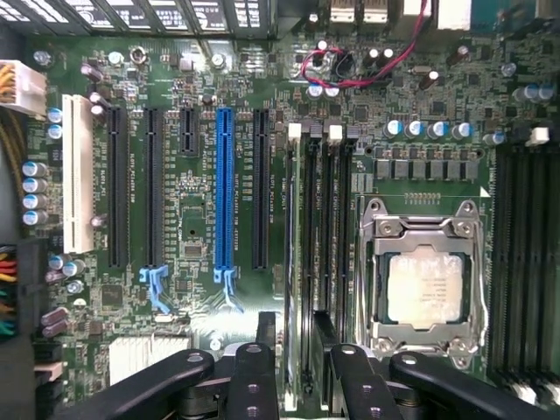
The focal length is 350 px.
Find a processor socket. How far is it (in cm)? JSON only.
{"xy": [424, 289], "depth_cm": 20.1}
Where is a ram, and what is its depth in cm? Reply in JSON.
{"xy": [292, 262], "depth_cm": 20.2}
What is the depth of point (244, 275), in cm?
20.5
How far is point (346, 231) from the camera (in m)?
0.203
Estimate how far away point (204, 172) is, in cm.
20.1
